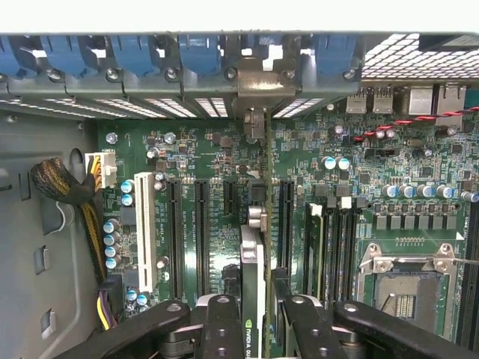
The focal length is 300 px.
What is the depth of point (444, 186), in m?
0.212
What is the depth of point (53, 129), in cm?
17.1
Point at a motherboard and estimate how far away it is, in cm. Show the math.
Location: (371, 213)
Endpoints: (103, 212), (469, 227)
Apparent span = √((469 - 103)² + (227 - 212)²) = 366 px
Actual span ≈ 27.5 cm
Distance = focal length × actual span / apparent span = 300 × 27.5 / 366 = 22.5 cm
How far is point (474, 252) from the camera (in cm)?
22.3
